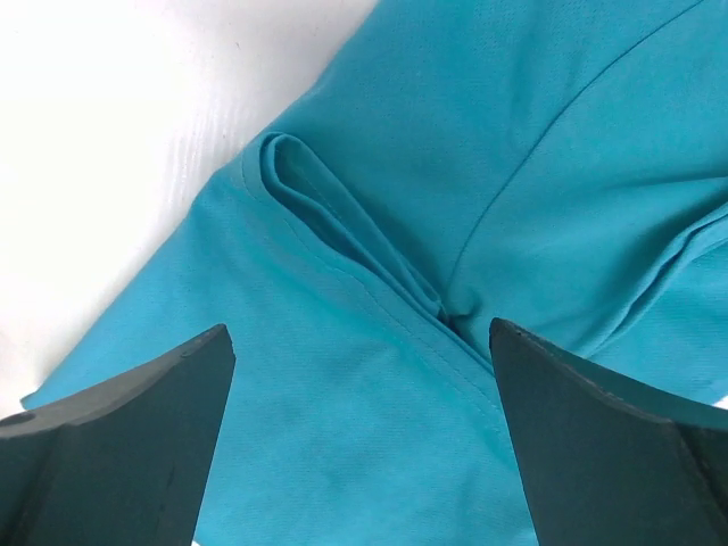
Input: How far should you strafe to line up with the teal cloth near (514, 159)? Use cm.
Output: Right: 6.4 cm.
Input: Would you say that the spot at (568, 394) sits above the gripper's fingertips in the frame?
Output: No.
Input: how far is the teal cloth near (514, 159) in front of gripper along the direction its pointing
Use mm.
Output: 76 mm.
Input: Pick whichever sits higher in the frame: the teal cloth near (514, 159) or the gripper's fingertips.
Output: The teal cloth near (514, 159).
